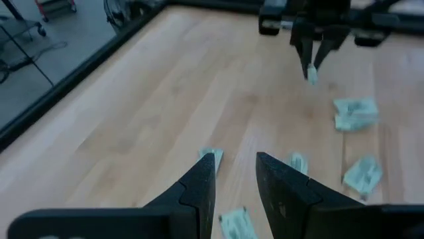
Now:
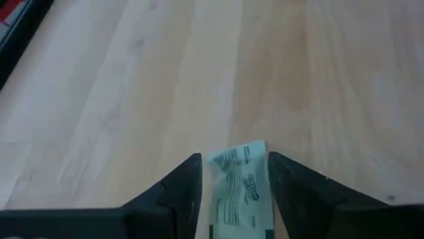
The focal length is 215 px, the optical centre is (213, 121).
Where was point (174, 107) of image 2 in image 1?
[188, 127]
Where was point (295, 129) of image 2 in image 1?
[232, 152]
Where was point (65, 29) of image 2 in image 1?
[136, 63]
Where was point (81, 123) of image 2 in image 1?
[138, 118]
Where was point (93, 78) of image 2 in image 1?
[149, 98]
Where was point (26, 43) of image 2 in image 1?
[107, 59]
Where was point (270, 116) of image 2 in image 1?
[225, 144]
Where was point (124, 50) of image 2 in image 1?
[170, 91]
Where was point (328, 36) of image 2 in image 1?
[258, 123]
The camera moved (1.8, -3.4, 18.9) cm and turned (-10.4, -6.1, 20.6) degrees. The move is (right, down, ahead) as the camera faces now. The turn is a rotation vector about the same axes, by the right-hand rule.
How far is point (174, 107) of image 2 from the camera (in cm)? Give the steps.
Match in image 1: (188, 127)
Lens distortion: small
With the camera's turn undone = (188, 127) rotated by (10.4, 6.1, -20.6) degrees = (207, 93)
Shift in x = 207 - 174 = 33 px
Pixels from centre = 207 - 213 = -6 px
Depth = (focal length * move right - pixels from centre * move ahead) / shift = (215 * 1.8 - (-6) * 18.9) / 33 = (387 - (-113.4)) / 33 = 500.4 / 33 = 15.2 cm
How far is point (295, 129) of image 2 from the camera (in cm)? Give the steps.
Match in image 1: (232, 152)
Lens distortion: small
With the camera's turn undone = (232, 152) rotated by (10.4, 6.1, -20.6) degrees = (258, 101)
Shift in x = 258 - 295 = -37 px
Pixels from centre = 258 - 213 = 45 px
Depth = (focal length * move right - pixels from centre * move ahead) / shift = (215 * 1.8 - 45 * 18.9) / (-37) = (387 - 850.5) / (-37) = -463.5 / (-37) = 12.5 cm
